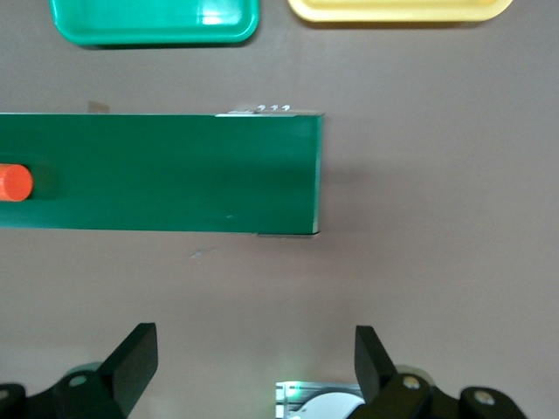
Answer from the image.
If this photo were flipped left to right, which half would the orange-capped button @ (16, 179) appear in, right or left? Right
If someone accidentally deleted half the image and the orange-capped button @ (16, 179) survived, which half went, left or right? Right
